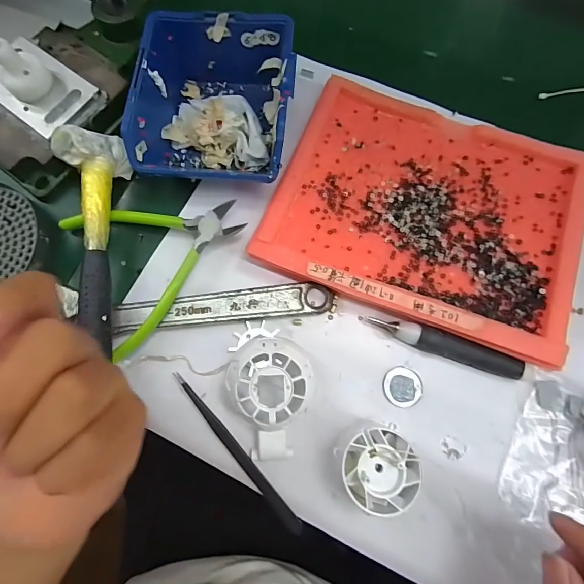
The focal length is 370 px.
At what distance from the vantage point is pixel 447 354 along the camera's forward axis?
278 mm

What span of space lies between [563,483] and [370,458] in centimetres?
13.8

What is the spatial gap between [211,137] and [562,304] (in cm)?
29.6

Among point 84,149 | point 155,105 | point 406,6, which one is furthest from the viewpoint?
point 406,6

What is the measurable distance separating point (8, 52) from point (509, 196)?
410 millimetres

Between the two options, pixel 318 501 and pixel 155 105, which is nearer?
pixel 318 501

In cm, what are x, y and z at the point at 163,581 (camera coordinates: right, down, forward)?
(-12.4, 27.4, 37.1)

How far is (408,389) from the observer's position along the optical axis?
11.08 inches

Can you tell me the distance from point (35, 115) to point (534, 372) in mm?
444

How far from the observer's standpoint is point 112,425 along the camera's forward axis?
0.154 metres

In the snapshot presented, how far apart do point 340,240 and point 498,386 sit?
0.157m

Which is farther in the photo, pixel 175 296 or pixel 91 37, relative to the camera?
pixel 91 37

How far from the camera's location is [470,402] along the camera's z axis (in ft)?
0.931

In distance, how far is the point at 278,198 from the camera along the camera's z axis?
0.951ft

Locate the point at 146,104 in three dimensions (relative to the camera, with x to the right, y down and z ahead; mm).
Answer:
(-117, -151, 277)

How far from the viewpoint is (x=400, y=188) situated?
30.4 centimetres

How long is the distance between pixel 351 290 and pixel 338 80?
190mm

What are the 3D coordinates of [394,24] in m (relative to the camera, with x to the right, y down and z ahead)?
(0.293, -0.769, 1.002)

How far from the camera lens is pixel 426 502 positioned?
26.9 centimetres

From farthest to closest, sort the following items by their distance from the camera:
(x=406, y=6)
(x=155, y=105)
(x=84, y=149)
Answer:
(x=406, y=6)
(x=155, y=105)
(x=84, y=149)

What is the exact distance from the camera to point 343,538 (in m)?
0.261

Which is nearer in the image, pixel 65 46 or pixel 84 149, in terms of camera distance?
pixel 84 149

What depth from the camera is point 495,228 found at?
0.966ft
